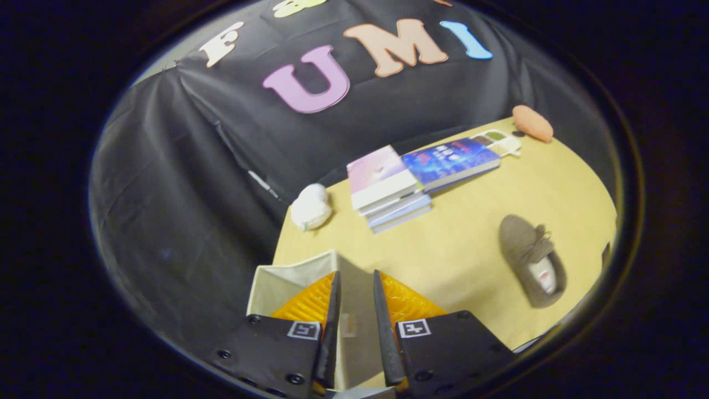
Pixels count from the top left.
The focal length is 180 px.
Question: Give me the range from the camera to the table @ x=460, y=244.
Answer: 13.1 in

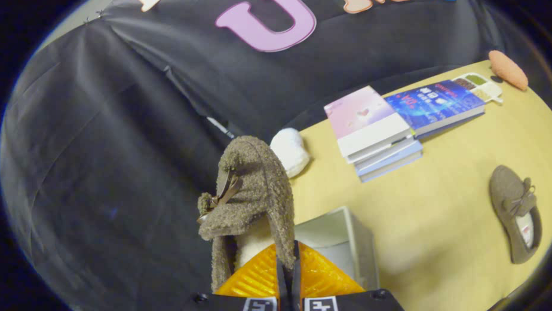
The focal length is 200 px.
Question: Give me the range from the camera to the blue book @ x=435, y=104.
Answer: 14.1 in

